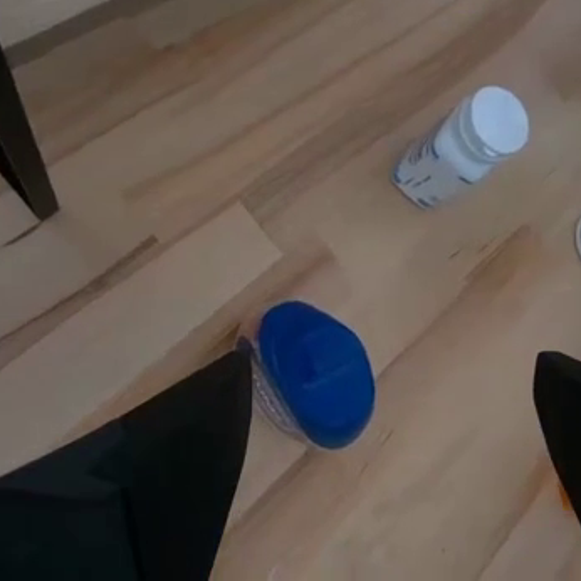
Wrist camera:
Lengthwise, the white-capped white bottle at (484, 130) comes in at around 0.089 metres.
The span of the white-capped white bottle at (484, 130) from edge to edge is 0.039 metres.
